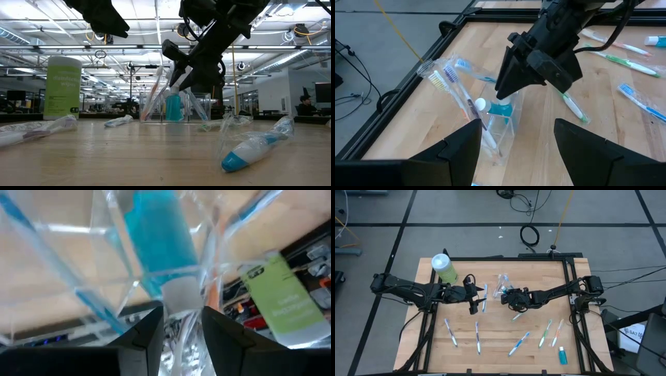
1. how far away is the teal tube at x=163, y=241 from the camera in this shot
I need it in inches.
4.6
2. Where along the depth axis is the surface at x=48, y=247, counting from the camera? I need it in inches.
5.7
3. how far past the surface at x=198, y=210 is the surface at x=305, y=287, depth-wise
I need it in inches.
9.2
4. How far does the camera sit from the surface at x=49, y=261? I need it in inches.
6.3
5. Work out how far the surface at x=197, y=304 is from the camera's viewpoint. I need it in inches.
4.1
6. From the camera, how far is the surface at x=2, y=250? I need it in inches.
5.1
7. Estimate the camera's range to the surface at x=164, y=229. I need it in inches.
4.6
